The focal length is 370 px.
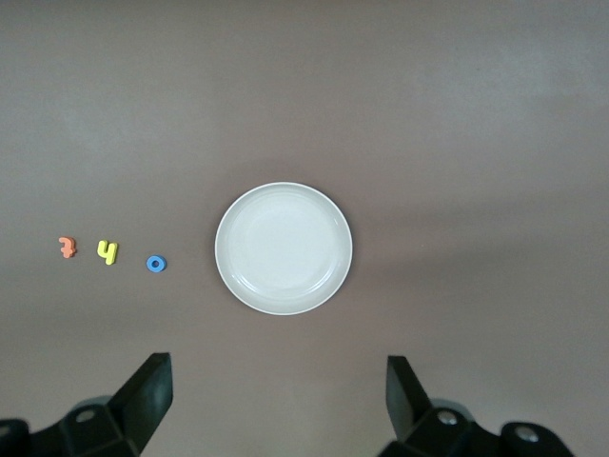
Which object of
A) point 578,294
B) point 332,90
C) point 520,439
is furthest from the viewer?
point 578,294

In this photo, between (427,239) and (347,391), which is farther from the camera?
(347,391)

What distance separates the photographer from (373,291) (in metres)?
0.577

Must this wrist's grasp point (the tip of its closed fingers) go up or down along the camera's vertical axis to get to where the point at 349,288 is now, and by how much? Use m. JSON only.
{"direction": "down", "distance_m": 0.031}

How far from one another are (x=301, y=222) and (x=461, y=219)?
247mm

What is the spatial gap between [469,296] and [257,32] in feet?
1.659

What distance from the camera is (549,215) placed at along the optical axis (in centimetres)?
56.9

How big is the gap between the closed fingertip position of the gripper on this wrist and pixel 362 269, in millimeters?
418

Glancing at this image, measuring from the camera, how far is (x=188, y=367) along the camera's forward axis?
0.586 meters

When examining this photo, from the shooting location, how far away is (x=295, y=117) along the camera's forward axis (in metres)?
0.522

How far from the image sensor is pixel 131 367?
58.1cm

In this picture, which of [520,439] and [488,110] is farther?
[488,110]

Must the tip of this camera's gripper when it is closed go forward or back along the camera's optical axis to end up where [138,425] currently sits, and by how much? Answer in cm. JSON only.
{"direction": "back", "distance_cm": 4.4}

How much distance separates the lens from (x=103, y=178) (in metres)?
0.524

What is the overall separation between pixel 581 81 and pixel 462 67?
180 millimetres

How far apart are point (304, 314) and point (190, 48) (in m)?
0.418

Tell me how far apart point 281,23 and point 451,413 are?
1.710 ft

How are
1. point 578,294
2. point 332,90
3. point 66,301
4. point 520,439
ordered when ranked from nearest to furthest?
point 520,439 → point 332,90 → point 66,301 → point 578,294

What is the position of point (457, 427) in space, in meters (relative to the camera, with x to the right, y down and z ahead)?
(0.041, 0.054, 0.100)

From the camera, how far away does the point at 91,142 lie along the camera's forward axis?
0.513 m

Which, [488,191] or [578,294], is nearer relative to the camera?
[488,191]

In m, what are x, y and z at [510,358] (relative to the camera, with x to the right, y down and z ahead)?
(0.340, 0.215, 0.610)

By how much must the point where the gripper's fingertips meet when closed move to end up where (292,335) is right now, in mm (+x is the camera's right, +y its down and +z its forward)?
(-12, 108, 421)

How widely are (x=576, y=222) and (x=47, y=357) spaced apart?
85.6 centimetres

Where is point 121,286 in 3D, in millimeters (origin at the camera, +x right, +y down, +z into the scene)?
(-281, 85, 555)

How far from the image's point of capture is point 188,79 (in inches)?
19.87

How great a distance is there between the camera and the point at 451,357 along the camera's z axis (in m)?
0.605
